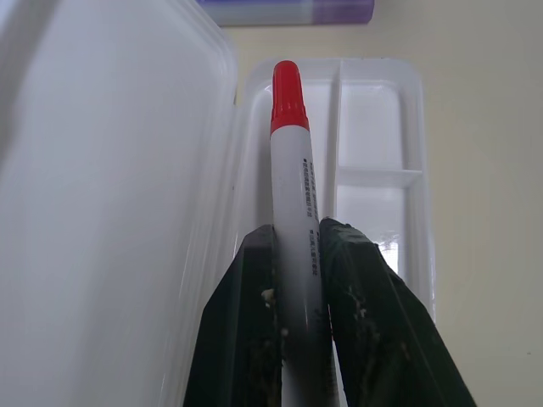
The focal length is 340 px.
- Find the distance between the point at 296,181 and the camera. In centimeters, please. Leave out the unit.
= 10.2
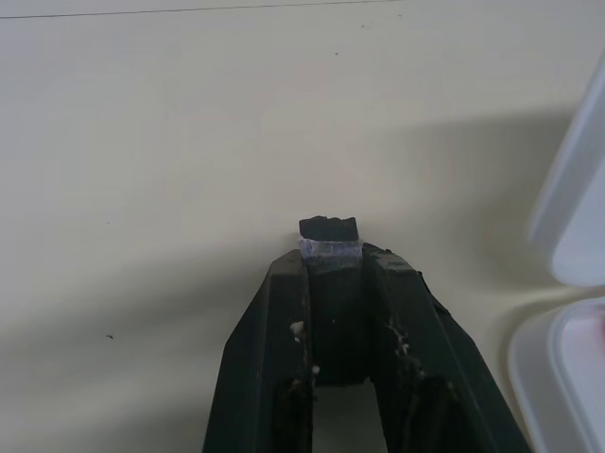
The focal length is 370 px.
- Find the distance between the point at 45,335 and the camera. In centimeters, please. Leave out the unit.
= 9.4
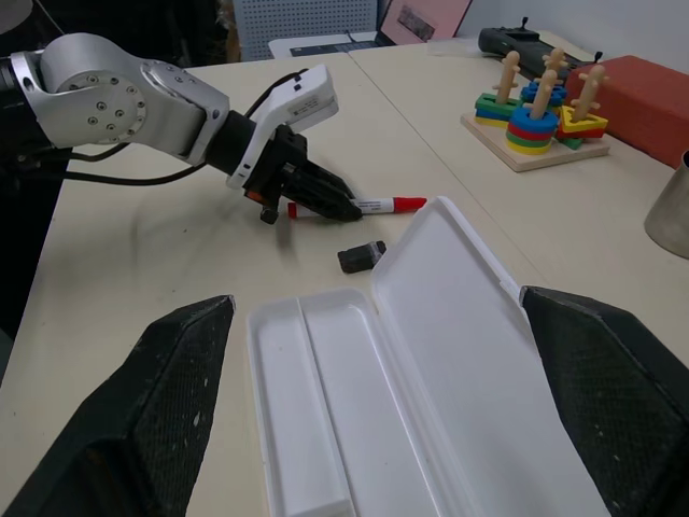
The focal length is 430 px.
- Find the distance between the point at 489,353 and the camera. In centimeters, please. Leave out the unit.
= 21.1
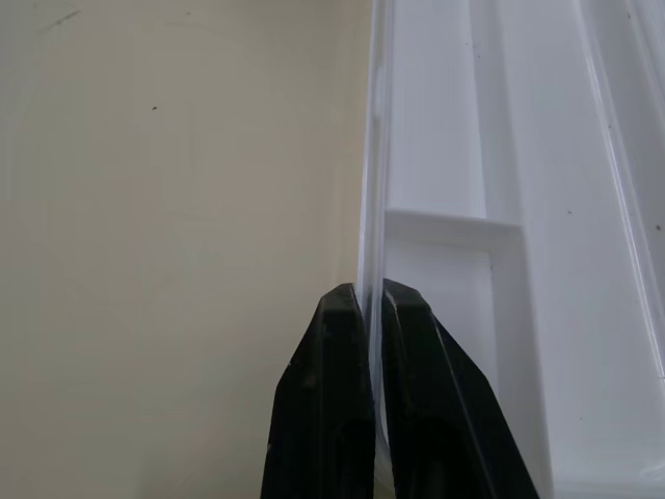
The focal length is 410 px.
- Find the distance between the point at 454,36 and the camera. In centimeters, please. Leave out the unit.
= 13.8
